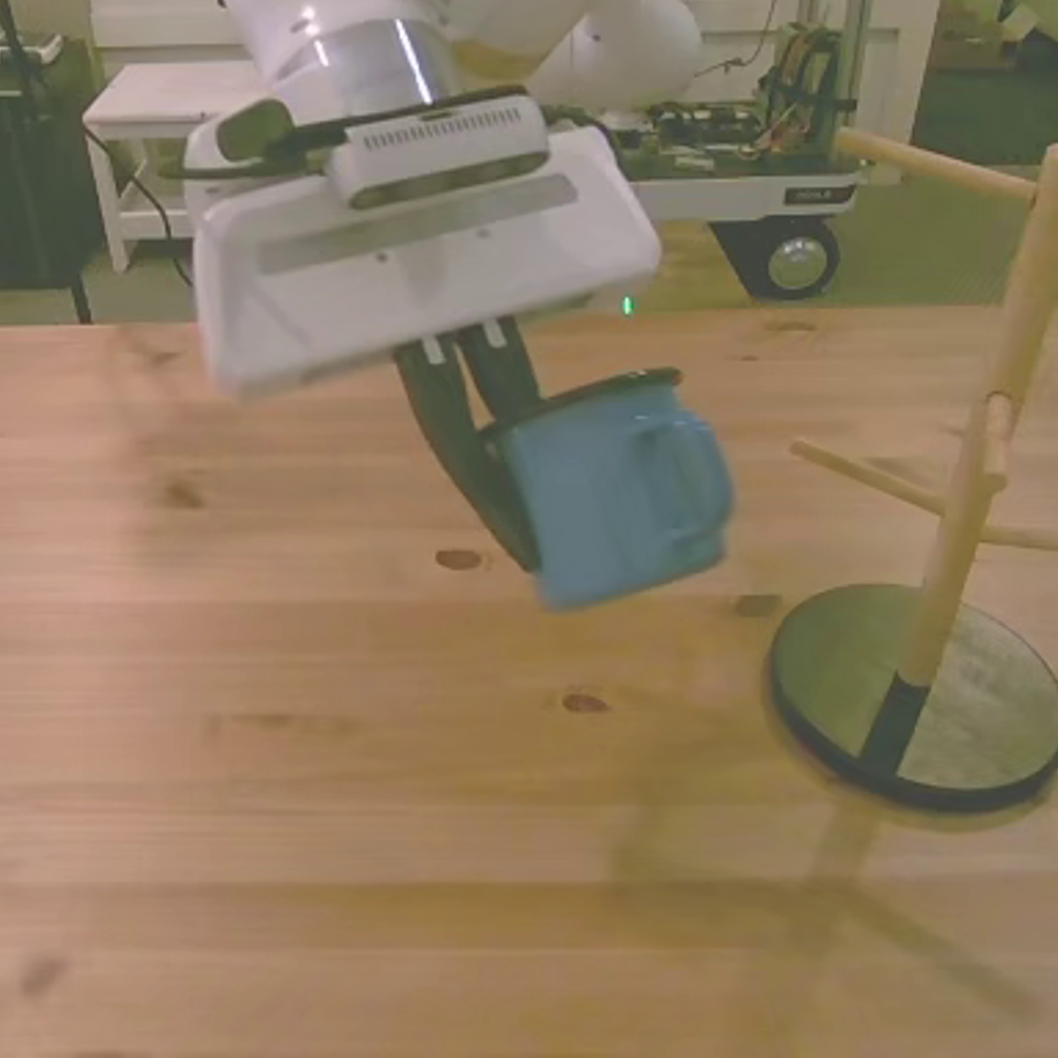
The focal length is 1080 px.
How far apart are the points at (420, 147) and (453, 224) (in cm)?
3.5
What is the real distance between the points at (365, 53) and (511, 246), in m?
0.099
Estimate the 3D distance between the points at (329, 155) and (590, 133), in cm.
13.3
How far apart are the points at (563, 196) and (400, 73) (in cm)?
8.8
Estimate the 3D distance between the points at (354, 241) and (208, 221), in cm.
6.0
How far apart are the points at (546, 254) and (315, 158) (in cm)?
10.5
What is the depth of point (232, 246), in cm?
42.8
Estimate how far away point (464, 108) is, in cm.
45.6
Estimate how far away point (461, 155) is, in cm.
48.1
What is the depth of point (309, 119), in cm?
43.5
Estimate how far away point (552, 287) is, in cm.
45.7
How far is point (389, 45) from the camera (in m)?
0.444
